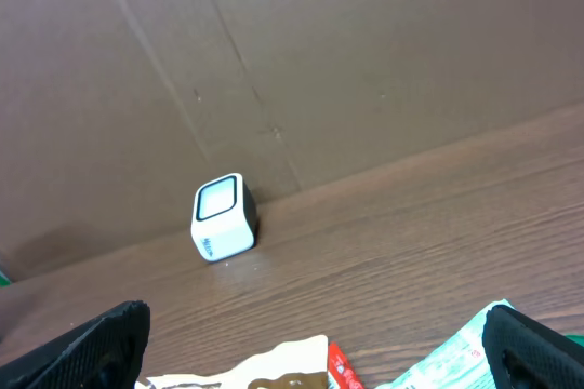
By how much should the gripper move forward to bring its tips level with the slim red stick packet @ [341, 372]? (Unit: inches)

4.8

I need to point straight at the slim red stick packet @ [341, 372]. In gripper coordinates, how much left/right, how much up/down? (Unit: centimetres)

1.7 to the right and 17.2 down

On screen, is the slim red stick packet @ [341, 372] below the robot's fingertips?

yes

